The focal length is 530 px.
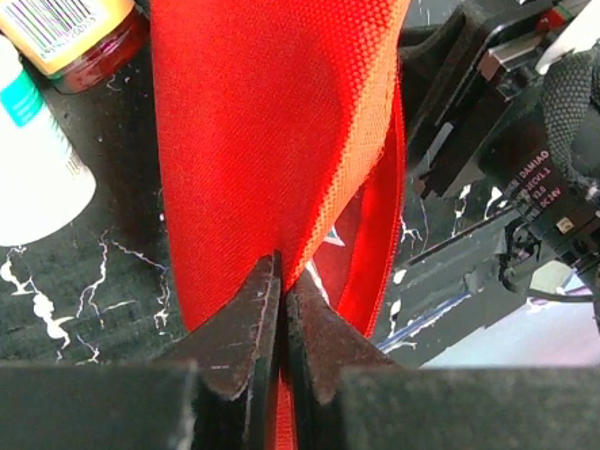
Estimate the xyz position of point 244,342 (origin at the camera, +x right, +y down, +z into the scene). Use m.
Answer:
(-0.009, 0.019, 0.087)

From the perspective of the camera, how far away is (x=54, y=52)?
17.5cm

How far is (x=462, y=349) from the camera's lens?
20.39 inches

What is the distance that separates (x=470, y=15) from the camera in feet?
0.57

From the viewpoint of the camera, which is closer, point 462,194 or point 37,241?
point 37,241

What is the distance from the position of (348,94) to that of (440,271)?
0.36 metres

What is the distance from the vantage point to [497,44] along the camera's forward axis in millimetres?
178

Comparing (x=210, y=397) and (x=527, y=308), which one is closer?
(x=210, y=397)

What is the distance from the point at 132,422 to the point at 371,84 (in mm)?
88

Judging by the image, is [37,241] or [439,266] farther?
[439,266]

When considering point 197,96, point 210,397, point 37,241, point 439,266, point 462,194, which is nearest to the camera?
point 210,397

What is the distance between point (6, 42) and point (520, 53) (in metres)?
0.17

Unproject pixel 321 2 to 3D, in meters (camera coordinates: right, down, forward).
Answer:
(0.005, -0.048, 0.111)

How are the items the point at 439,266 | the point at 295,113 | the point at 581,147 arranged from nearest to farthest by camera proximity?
the point at 295,113 < the point at 581,147 < the point at 439,266

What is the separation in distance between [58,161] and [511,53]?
0.16 meters

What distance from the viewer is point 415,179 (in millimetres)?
250

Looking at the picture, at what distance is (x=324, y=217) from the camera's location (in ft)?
0.39

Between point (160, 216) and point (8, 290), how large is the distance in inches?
3.03

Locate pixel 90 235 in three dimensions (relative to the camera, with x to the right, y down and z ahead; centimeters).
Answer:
(-10.1, 0.5, 25.3)

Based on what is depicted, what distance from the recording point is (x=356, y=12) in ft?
0.34

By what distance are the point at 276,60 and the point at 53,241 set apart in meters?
0.17

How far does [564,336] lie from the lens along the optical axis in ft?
2.16

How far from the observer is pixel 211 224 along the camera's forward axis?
16.4 centimetres
